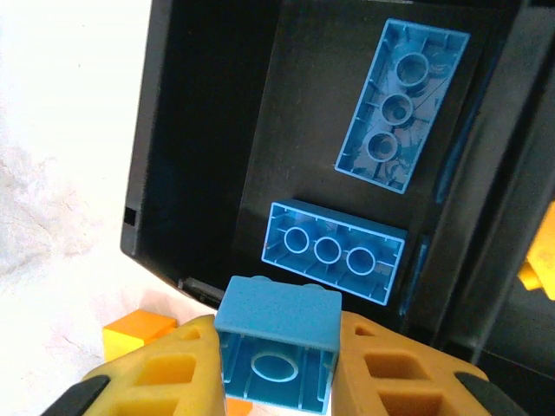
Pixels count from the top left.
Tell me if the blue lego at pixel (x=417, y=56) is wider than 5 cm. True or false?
false

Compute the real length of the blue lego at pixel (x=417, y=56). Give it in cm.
about 6.4 cm

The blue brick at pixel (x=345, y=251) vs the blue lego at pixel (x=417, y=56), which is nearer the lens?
the blue lego

